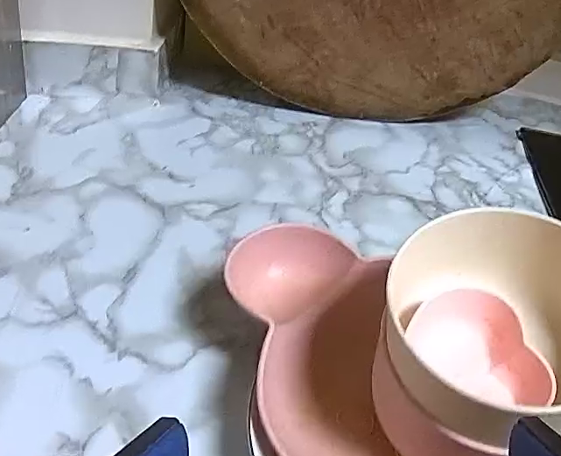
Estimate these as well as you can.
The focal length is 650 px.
<question>Depth reading at the pink bear-eared plate at [288, 271] (cm)?</question>
<answer>36.6 cm</answer>
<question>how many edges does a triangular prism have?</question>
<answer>nine edges</answer>
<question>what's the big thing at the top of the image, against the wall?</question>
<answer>round brown board, probably wooden</answer>
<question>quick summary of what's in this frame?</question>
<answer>Pink and cream dishes are stacked on a marble-patterned counter, with a round brown board at the back and two dark gripper tips at the bottom edge.</answer>
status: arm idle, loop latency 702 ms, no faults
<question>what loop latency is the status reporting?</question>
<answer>The reported loop latency is 702 ms.</answer>
<question>Which lies at a shorter distance from the camera: point [18, 31] or the pink bowl at [428, 433]?</question>
<answer>the pink bowl at [428, 433]</answer>
<question>What's the range from the camera to point [32, 280] (cm)?</question>
<answer>40.1 cm</answer>
<question>Does the small pink heart-shaped dish at [472, 346] fall at a range of less than 40 cm from the camera?</question>
<answer>yes</answer>
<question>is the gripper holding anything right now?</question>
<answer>No, the gripper tips are apart and nothing is held between them.</answer>
